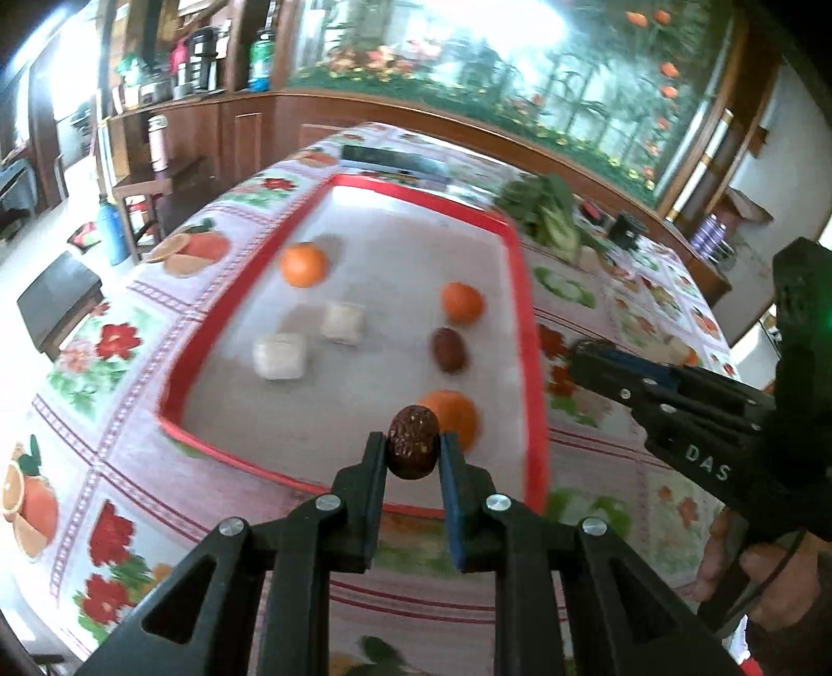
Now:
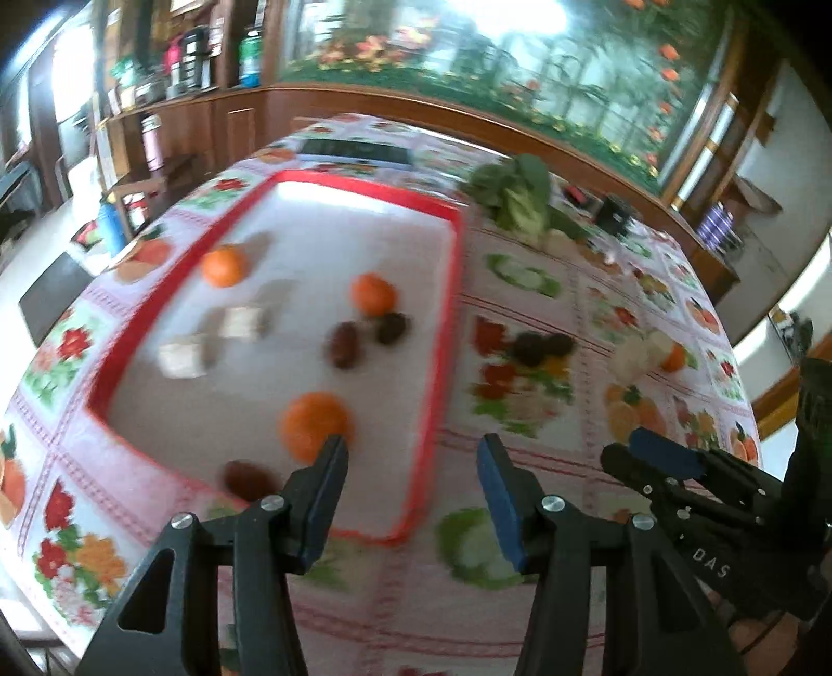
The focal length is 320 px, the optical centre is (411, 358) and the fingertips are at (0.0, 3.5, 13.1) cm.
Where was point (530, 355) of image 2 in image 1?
[585, 358]
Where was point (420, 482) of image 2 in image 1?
[541, 466]
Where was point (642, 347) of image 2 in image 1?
[665, 351]
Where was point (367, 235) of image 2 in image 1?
[429, 243]
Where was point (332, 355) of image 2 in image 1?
[435, 356]
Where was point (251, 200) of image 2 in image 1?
[314, 200]
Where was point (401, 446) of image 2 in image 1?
[516, 438]
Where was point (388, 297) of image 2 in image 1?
[477, 304]
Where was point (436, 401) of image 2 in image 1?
[535, 398]
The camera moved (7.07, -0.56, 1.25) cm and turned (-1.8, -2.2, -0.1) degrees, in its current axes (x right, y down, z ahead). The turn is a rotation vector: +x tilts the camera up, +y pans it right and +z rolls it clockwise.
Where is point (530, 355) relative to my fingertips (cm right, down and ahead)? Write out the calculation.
Match in image 1: (585, 358)
Lens distortion: too large to triangulate
Depth by eye: about 22.0 cm
Right of the camera: about 8.7 cm
Down from the camera: about -0.2 cm
Offset = (right, down, depth) - fingertips = (8.7, -0.2, 22.0) - (0.0, 3.5, 13.1) = (8.7, -3.7, 8.9) cm
If I closed now, would that point be between the fingertips? no
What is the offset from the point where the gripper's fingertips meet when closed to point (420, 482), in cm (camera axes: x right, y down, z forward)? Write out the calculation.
Match in image 1: (541, 466)
Lens distortion: too large to triangulate
Depth by eye: about 14.0 cm
Right of the camera: about 0.4 cm
Down from the camera: about 5.7 cm
Offset = (right, down, depth) - fingertips = (0.4, 5.7, 14.0) - (0.0, 3.5, 13.1) = (0.4, 2.2, 0.9) cm
If I closed now, would that point be between the fingertips? no
